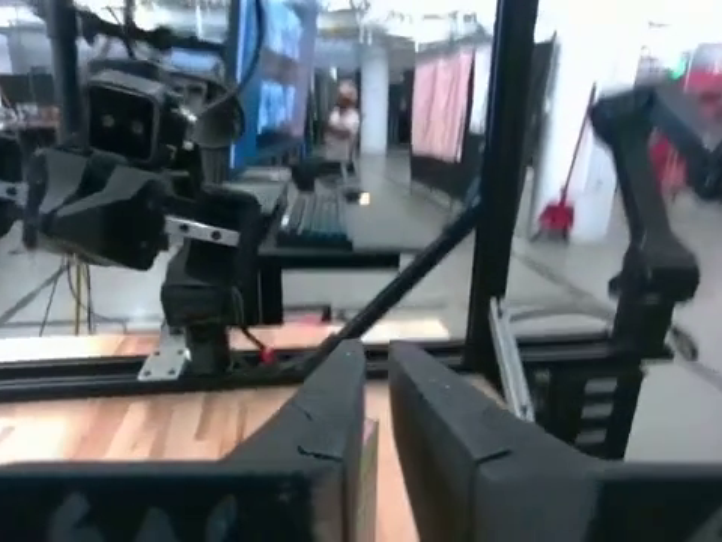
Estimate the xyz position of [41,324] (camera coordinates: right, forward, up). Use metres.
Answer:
(-1.881, 2.737, -0.314)

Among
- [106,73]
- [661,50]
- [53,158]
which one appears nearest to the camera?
[53,158]

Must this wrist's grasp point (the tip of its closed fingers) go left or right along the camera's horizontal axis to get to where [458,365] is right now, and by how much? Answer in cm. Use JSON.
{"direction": "right", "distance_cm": 12.5}

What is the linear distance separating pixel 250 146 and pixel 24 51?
16.028 feet

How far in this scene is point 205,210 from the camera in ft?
0.998

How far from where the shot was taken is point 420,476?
3.10 inches

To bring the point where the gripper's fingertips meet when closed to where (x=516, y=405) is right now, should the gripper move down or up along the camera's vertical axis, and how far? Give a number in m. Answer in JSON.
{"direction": "down", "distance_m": 0.137}

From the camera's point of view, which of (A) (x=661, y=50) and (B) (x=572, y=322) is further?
(A) (x=661, y=50)

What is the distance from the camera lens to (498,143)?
1.878 feet

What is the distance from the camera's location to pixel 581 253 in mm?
4132

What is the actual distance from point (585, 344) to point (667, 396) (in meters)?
1.876

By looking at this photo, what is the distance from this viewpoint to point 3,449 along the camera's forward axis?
48.3cm

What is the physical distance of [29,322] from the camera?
8.948 feet

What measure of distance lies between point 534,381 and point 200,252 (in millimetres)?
522

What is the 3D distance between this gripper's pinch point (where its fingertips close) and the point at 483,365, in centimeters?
57.5

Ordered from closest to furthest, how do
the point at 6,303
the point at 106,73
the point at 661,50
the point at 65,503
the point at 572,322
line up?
the point at 65,503, the point at 106,73, the point at 572,322, the point at 6,303, the point at 661,50

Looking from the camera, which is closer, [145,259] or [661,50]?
[145,259]

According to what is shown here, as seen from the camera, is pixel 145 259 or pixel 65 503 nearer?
pixel 65 503

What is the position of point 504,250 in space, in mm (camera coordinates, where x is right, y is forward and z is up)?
(175, 610, 25)

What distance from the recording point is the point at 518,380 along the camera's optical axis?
0.589 m

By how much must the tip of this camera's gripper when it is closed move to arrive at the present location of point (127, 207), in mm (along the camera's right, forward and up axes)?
(-135, 155, 56)

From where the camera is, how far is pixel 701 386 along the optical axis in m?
2.308

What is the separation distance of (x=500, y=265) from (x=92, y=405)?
52.5 centimetres

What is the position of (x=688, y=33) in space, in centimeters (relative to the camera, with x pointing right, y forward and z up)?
(244.5, 378.7, 177.6)

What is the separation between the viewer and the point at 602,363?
68.1cm

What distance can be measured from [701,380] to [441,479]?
110.88 inches

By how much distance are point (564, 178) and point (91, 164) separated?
4.501 meters
